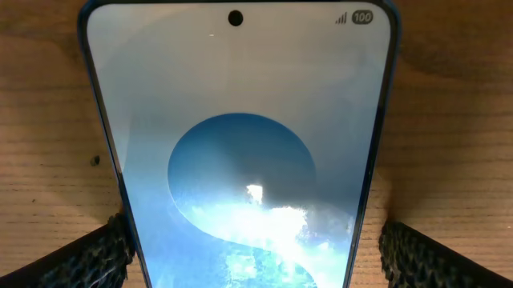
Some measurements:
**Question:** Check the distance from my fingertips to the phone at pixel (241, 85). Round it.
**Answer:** Approximately 6 centimetres.

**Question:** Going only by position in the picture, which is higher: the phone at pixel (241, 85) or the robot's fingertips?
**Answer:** The phone at pixel (241, 85).

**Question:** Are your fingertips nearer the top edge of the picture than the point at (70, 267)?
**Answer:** Yes.

